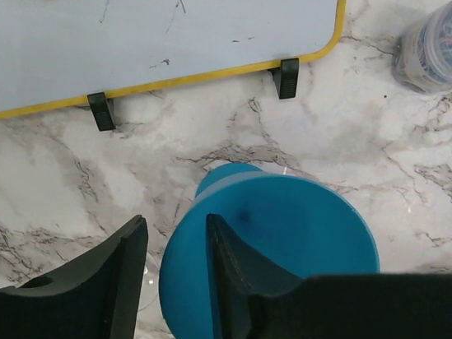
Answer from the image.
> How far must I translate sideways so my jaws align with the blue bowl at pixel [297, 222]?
Right by 0.050 m
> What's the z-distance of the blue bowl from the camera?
0.131 m
